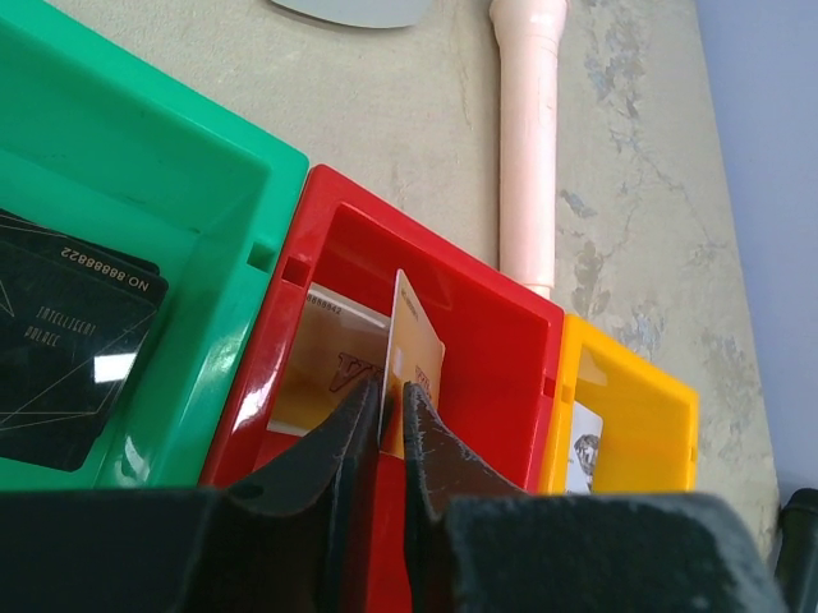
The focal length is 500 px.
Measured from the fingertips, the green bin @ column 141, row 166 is 0.103 m away.
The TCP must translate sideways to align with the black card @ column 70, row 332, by 0.094 m to the left.
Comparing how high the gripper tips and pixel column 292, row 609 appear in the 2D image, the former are higher.
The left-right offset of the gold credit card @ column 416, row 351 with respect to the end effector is 0.008 m to the right.
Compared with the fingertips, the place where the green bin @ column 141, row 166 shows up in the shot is higher.
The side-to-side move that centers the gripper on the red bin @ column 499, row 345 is 0.043 m to the right.
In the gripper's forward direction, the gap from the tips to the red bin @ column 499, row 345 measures 0.050 m.
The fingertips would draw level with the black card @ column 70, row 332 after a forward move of 0.012 m.
